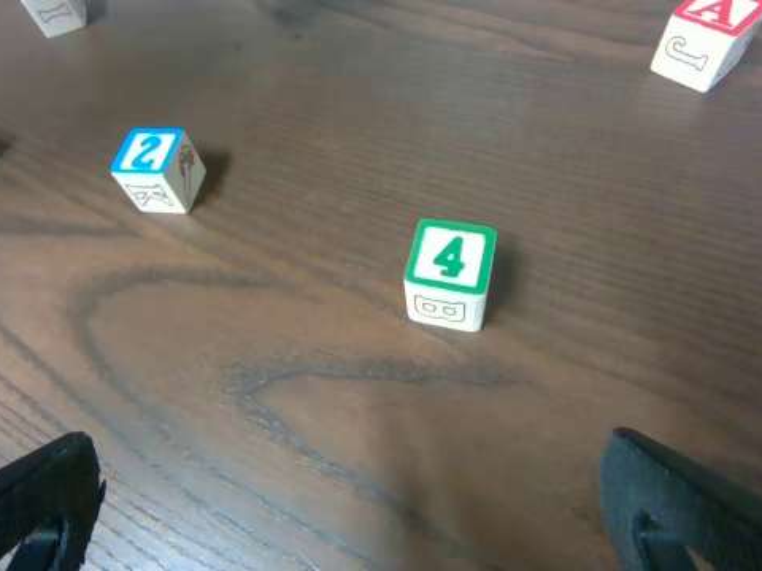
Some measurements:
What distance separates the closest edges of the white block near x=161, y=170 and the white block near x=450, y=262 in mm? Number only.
118

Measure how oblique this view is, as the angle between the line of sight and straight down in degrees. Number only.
30

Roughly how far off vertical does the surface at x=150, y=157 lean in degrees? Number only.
90

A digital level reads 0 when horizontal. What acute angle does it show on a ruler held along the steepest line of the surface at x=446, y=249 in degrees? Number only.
1

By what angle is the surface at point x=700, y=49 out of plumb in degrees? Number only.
2

